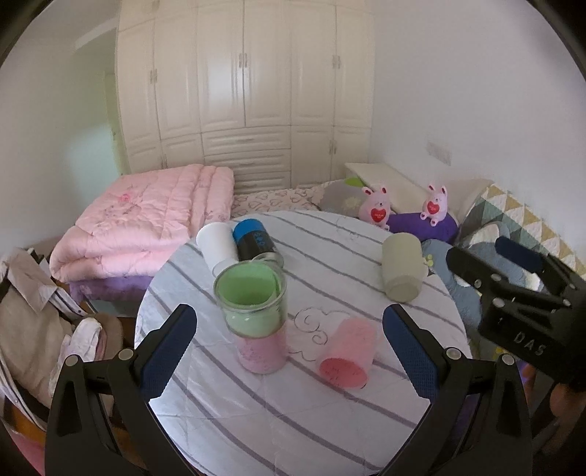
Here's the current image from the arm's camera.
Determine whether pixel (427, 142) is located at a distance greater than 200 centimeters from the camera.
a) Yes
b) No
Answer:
b
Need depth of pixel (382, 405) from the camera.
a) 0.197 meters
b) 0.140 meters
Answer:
a
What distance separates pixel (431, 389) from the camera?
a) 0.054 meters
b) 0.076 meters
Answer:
a
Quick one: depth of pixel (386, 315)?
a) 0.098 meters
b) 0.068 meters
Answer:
a
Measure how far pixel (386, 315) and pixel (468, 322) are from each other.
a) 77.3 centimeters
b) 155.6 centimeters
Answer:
a
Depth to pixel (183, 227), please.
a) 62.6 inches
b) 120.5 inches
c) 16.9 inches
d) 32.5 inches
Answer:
d
